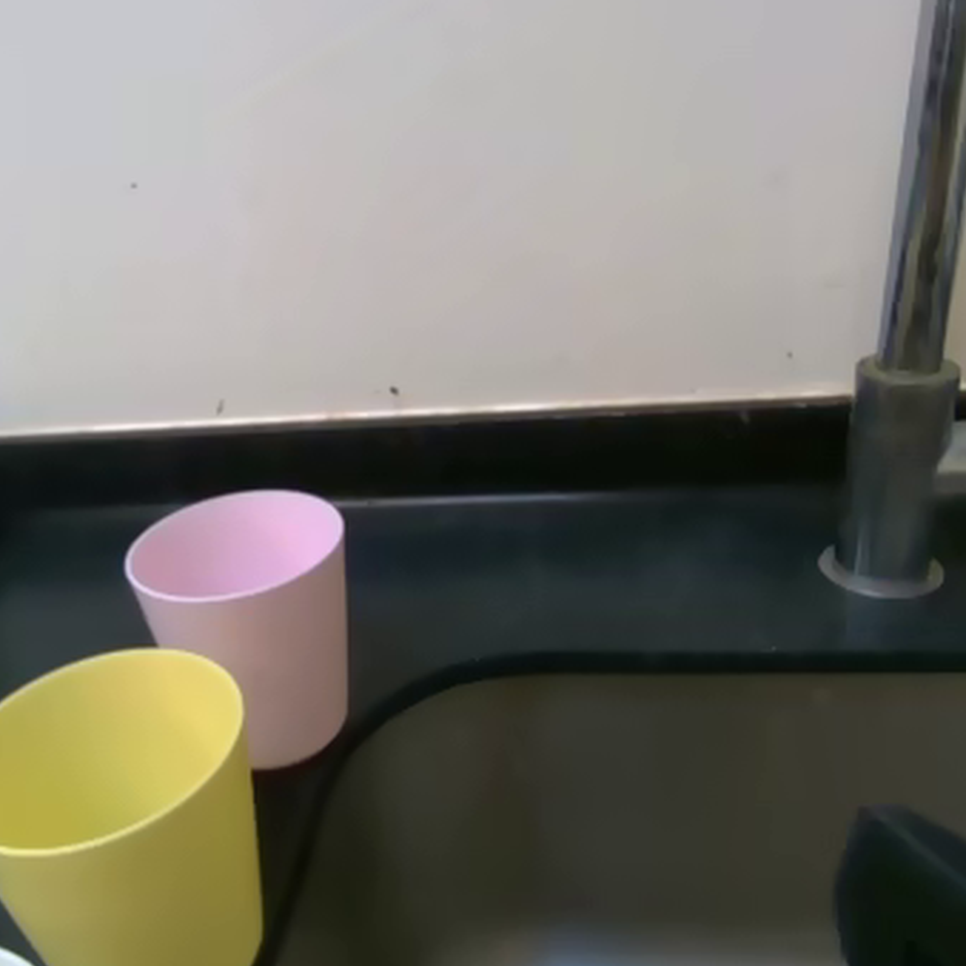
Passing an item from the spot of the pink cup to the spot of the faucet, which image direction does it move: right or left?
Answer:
right
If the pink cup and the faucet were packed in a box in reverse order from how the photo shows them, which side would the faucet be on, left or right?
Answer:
left
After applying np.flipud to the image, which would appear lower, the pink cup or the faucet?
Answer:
the faucet
